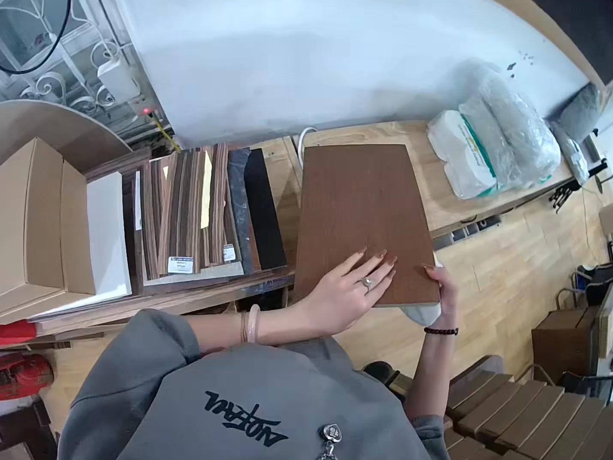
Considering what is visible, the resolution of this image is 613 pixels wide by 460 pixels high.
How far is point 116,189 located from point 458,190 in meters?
0.729

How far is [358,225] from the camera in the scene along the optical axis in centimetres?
42.5

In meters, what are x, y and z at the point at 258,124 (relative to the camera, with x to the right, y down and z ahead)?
(-0.100, -0.232, 0.538)

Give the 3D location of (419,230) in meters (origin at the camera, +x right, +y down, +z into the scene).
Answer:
(0.187, -0.001, 0.408)

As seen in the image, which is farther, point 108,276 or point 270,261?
point 270,261

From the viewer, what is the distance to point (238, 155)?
15.88 inches

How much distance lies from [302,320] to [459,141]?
556mm

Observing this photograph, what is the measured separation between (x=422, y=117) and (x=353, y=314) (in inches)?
22.92

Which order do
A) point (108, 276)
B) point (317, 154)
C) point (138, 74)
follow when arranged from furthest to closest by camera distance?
point (317, 154)
point (138, 74)
point (108, 276)

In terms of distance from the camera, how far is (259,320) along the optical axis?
31.1 cm

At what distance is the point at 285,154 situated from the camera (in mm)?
564

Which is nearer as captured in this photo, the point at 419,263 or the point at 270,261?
the point at 419,263

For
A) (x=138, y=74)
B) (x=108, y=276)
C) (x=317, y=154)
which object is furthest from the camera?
(x=317, y=154)

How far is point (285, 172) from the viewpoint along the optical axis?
1.828ft

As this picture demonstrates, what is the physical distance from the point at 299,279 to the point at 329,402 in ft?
0.689

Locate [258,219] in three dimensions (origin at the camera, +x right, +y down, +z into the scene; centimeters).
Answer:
(-8.0, -1.9, 44.0)

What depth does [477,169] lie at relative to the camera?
537mm

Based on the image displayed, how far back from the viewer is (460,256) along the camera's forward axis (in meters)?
1.666

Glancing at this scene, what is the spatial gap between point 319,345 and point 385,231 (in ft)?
0.672

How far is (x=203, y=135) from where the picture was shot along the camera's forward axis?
512mm

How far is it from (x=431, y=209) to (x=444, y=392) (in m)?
0.408

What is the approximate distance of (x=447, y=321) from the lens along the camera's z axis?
0.367m
